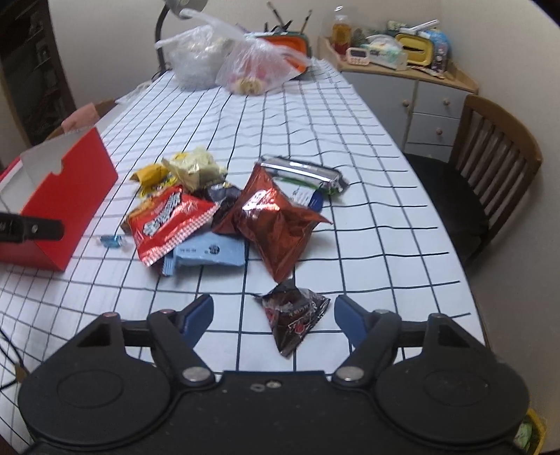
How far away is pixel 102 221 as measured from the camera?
322mm

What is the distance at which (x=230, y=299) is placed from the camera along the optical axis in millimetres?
236

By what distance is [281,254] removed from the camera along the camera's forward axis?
24.3 centimetres

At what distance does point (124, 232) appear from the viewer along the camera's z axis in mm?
303

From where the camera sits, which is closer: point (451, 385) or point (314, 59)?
point (451, 385)

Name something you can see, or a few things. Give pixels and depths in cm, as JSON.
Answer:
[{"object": "counter", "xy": [368, 196], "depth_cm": 31.1}, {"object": "brown foil bag", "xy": [277, 224], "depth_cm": 23.7}, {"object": "silver bar", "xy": [305, 173], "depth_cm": 31.0}, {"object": "small dark wrapper", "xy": [294, 315], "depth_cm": 19.6}]

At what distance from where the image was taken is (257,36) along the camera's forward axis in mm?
554

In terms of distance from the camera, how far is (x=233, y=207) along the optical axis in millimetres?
264

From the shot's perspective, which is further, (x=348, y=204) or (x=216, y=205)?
(x=348, y=204)

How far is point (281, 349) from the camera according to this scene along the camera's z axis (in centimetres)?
19.6

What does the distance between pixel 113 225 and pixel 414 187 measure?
0.424m

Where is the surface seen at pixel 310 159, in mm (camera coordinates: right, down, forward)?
(53, -117, 373)

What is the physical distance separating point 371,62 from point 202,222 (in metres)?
0.878

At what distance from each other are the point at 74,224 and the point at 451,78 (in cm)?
123.9

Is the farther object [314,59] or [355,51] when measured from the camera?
[314,59]

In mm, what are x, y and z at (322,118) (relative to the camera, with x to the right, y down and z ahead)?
(94, -237, 470)

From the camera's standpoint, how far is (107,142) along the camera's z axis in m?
0.507

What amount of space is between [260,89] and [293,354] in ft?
1.956
